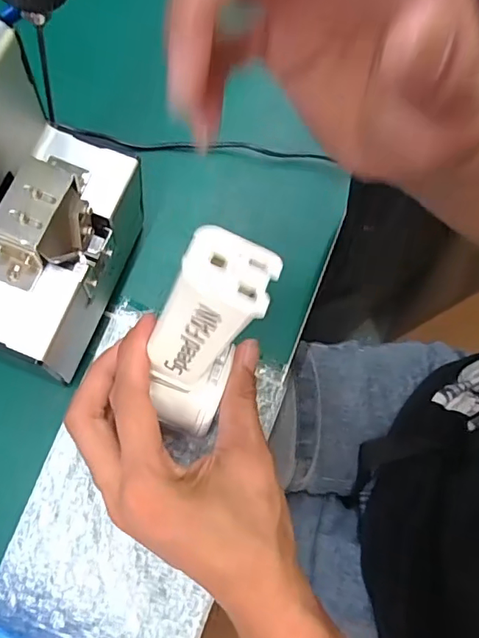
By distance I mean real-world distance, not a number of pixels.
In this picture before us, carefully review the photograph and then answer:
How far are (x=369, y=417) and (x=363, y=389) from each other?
2.5 cm

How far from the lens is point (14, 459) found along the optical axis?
31.6 centimetres

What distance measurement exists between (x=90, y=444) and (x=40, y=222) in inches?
4.36

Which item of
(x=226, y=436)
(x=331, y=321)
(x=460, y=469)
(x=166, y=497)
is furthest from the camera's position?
(x=331, y=321)

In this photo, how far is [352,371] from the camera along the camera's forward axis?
1.512 ft

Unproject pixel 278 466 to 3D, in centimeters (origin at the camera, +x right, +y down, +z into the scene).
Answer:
(3.0, 12.4, 42.1)

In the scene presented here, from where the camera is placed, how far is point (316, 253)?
35.5cm

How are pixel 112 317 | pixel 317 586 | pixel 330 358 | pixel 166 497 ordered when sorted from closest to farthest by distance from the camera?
1. pixel 166 497
2. pixel 112 317
3. pixel 317 586
4. pixel 330 358

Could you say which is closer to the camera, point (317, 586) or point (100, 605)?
point (100, 605)

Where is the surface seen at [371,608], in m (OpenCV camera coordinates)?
(0.104, 0.235, 0.413)

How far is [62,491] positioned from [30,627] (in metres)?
0.075

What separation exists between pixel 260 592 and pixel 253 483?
2.02 inches

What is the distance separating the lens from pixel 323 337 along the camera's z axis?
1014 millimetres

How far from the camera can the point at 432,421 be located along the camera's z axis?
1.440 ft

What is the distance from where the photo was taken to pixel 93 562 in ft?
0.908

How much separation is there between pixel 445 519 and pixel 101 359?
0.917 ft

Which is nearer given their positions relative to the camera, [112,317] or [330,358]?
[112,317]

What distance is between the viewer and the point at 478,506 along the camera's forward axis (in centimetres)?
35.5

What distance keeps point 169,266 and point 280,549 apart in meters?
0.193

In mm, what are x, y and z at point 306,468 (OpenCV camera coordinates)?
(55, 129, 433)

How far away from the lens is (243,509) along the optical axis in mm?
231

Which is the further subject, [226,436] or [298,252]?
[298,252]

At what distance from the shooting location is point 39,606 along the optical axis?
26.6cm
